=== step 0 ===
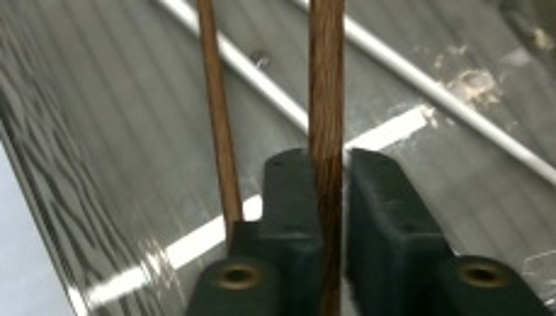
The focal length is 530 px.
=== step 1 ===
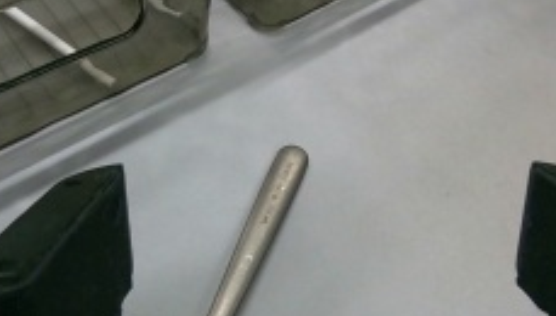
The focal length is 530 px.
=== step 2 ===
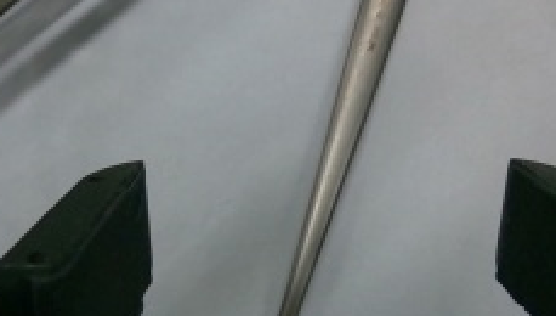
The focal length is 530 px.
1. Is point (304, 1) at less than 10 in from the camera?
Yep
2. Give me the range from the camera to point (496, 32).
~6.4 in
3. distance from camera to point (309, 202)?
~5.9 in
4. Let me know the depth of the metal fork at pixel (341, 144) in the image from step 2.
~6.1 in
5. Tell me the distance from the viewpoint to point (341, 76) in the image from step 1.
~9.4 in
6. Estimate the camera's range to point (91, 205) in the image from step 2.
~3.0 in
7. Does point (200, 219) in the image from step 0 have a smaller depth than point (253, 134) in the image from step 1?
Yep
